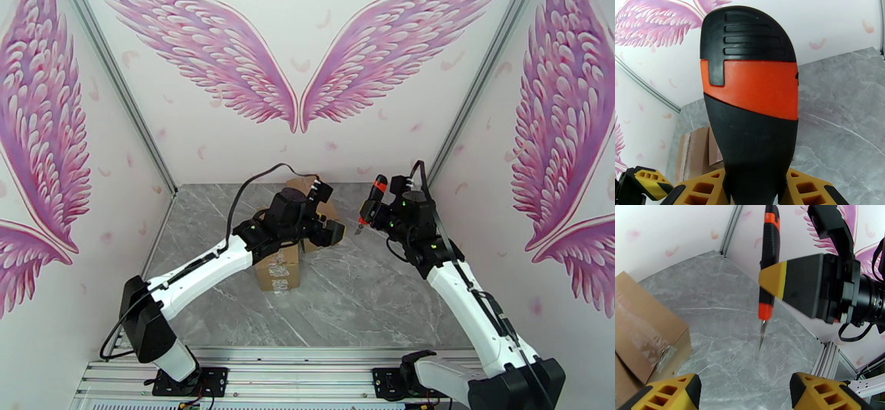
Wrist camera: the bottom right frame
- Test item: indicate whether the taped cardboard box located at [638, 330] is located left or right of the gripper.
= left
- Question for the scene: gripper goes 5 cm ahead in its facing direction — is the taped cardboard box located at [638, 330] still beyond it?
= yes
